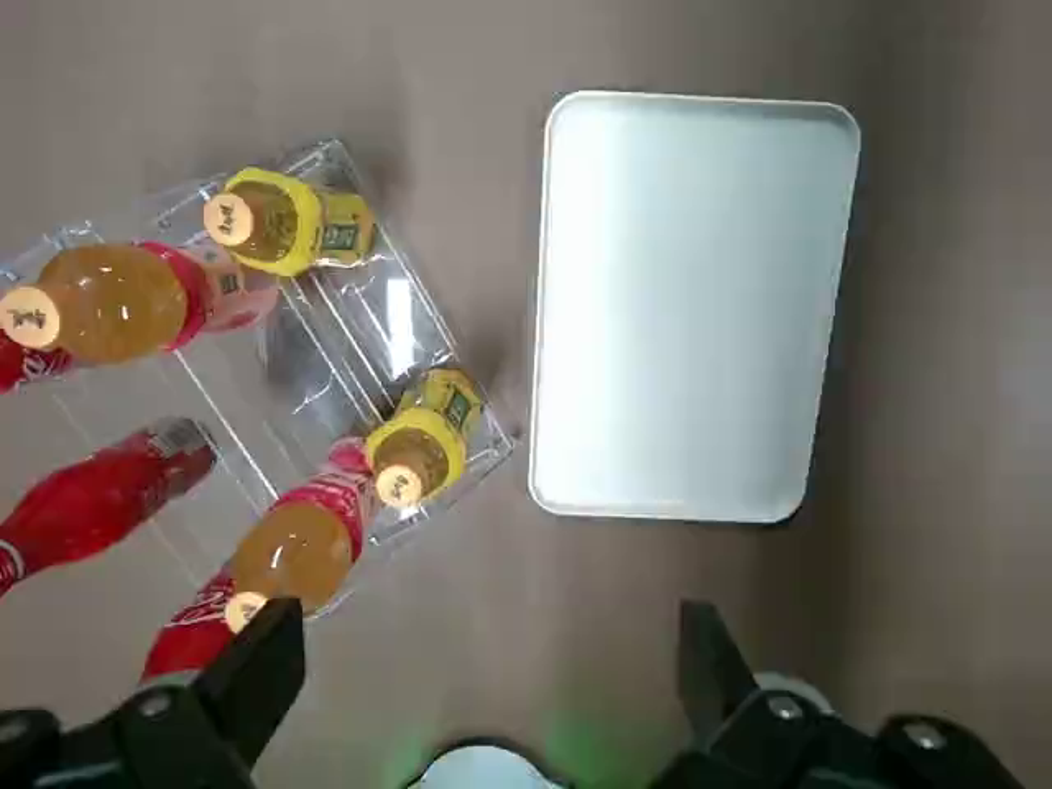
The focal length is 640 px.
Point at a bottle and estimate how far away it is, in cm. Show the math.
Location: (92, 502)
Endpoints: (79, 464), (117, 540)
Size in the image = √((117 - 79)² + (540 - 464)²) = 85 px
Real size ≈ 5.0 cm
Depth = focal length × real size / size in the image = 640 × 5.0 / 85 = 37.6 cm
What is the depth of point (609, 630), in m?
0.656
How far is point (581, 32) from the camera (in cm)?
51.9
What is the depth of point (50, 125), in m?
0.541
